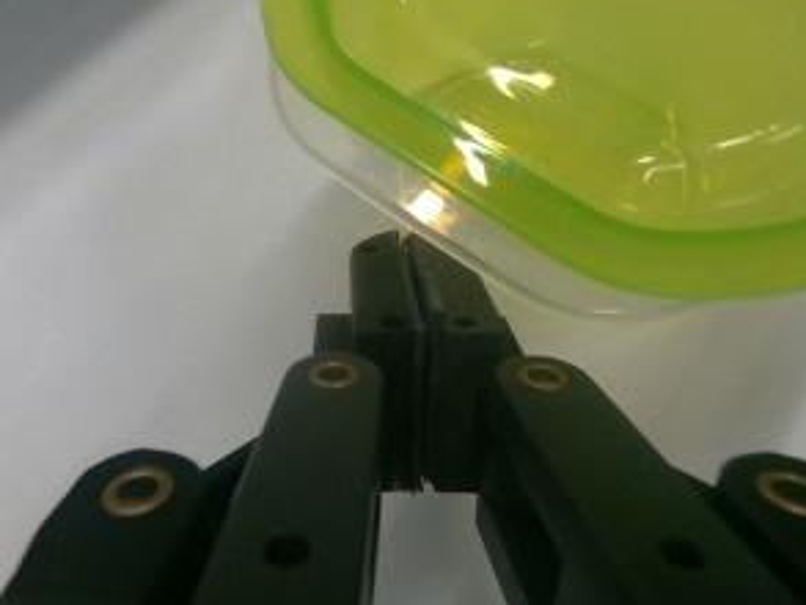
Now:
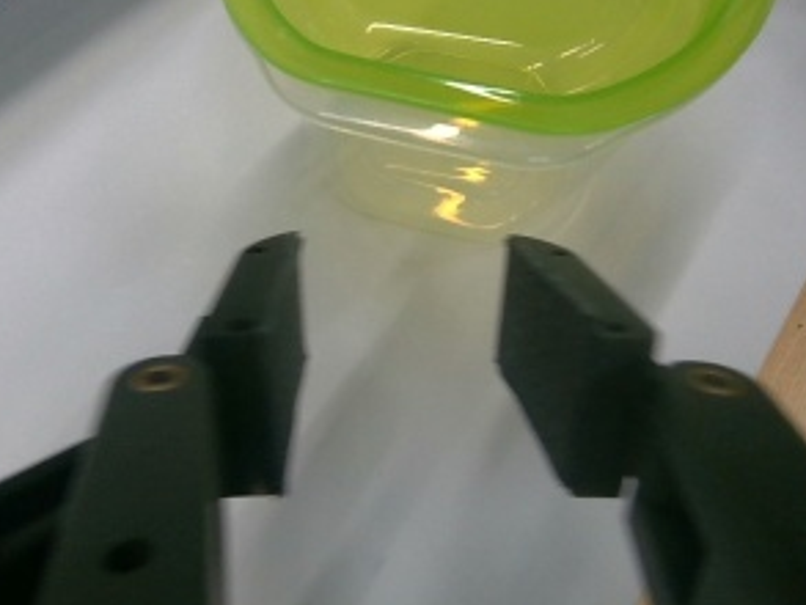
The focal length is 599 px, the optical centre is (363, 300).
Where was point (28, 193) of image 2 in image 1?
[156, 133]
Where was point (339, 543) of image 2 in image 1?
hidden
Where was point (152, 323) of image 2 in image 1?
[307, 282]
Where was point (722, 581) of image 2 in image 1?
on the gripper
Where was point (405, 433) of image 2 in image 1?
hidden
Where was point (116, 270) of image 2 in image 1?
[262, 222]
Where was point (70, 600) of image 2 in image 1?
on the gripper
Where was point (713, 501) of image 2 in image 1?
on the gripper
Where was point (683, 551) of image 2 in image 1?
on the gripper
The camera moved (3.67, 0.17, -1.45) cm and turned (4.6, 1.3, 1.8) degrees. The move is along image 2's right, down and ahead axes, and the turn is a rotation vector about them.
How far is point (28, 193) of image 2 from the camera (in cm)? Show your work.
Same point in image 1: (156, 133)
Lens distortion: small
Without the rotation = (156, 133) rotated by (-4.6, -1.3, -1.8) degrees = (140, 189)
Shift in x = 140 - 28 = 112 px
Pixels from centre = 140 - 363 = -223 px
Depth = (focal length * move right - pixels from centre * move ahead) / shift = (599 * 3.67 - (-223) * (-1.45)) / 112 = (2198.33 - 323.35) / 112 = 1874.98 / 112 = 16.7 cm
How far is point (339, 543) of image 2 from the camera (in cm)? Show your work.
Same point in image 1: hidden, so can't triangulate
Depth ~ 12.4 cm
